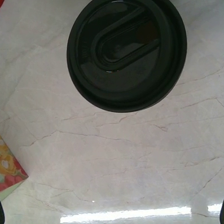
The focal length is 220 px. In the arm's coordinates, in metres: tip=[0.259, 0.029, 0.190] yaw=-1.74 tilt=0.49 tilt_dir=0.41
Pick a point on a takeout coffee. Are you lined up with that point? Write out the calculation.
Takeout coffee: pixel (126, 48)
Spot straight below the gripper: (153, 146)
Gap right in the picture ~ -0.006 m
Gap up in the picture ~ 0.083 m
Picture right, in the arm's axes = (cos(yaw), sin(yaw)) = (cos(-1.74), sin(-1.74)) = (-0.168, -0.986)
Picture up, in the arm's axes = (-sin(yaw), cos(yaw)) = (0.986, -0.168)
Move = gap right * picture right + gap up * picture up = -0.006 * (-0.168, -0.986) + 0.083 * (0.986, -0.168) = (0.083, -0.008) m
New position = tip + move = (0.259, 0.029) + (0.083, -0.008) = (0.342, 0.021) m
Distance to move = sqrt(0.083**2 + (-0.008)**2) = 0.083 m
Lined up (within 0.02 m)? 0.083 >= 0.02, so no
